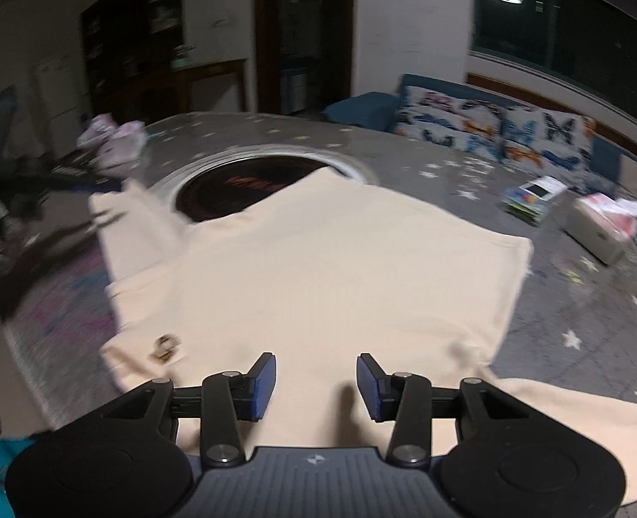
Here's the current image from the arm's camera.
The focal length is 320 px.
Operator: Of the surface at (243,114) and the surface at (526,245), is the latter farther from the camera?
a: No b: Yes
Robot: a
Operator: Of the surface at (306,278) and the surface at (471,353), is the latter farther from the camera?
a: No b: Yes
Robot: a
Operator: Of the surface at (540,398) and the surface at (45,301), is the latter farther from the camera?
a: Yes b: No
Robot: a
